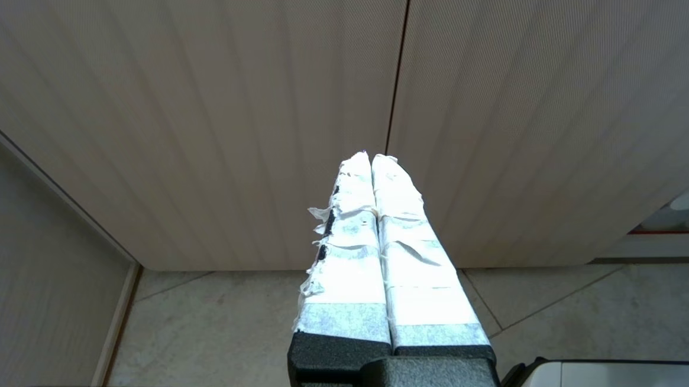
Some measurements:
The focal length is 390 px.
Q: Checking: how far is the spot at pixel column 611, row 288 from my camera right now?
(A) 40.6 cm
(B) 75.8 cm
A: (B) 75.8 cm
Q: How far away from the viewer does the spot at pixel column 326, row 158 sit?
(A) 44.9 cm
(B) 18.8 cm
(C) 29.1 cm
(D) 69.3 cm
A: (A) 44.9 cm
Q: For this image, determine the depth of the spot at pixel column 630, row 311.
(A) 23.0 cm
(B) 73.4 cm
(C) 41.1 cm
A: (B) 73.4 cm
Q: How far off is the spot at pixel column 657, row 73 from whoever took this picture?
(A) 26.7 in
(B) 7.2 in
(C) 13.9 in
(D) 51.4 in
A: (C) 13.9 in
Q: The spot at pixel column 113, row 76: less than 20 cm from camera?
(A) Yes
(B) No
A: (B) No
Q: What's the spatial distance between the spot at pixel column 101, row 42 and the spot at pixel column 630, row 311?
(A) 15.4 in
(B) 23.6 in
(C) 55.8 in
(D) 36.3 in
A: (D) 36.3 in
